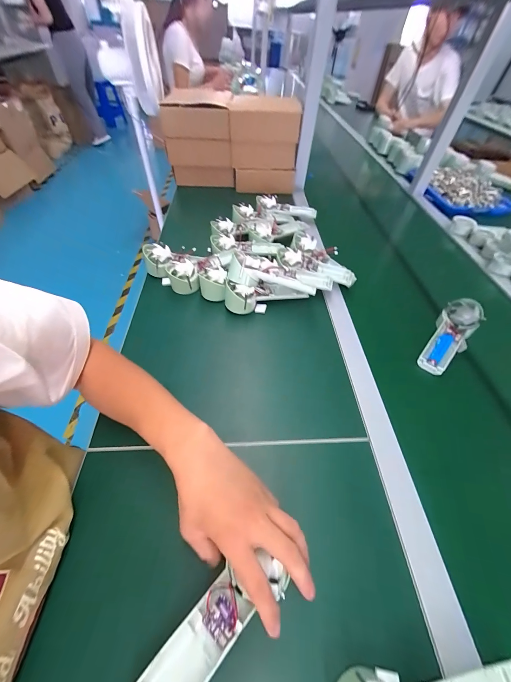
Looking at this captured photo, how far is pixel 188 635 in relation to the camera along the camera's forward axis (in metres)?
0.240

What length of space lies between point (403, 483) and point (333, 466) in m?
0.100

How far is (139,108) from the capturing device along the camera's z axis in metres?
1.287

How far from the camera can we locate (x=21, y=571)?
0.237 meters

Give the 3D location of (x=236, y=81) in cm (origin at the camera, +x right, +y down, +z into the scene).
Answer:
(-14.9, -206.6, 206.5)

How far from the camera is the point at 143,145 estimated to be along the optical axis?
1914 mm

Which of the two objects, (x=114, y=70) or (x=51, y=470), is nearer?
(x=51, y=470)

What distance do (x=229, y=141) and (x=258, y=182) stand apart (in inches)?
5.90

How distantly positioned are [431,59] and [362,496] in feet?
6.346

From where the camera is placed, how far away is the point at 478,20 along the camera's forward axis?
1034 millimetres

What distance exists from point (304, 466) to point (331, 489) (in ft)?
0.167

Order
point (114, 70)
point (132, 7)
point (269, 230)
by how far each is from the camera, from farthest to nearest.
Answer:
1. point (132, 7)
2. point (114, 70)
3. point (269, 230)

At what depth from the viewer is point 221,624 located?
0.236 m

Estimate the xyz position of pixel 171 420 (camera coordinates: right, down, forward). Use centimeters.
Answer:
(-9.1, 8.5, 27.8)

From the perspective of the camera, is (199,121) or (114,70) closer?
(199,121)

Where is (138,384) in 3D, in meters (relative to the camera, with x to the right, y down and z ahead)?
(-0.142, 0.053, 0.316)

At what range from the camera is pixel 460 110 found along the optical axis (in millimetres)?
909

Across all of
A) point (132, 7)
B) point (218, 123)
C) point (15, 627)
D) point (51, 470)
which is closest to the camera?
point (15, 627)

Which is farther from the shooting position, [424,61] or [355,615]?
[424,61]

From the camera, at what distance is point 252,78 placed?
2103 millimetres

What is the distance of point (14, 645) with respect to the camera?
0.223 metres

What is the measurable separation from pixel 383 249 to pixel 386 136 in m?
0.608

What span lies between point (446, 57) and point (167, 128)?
58.48 inches
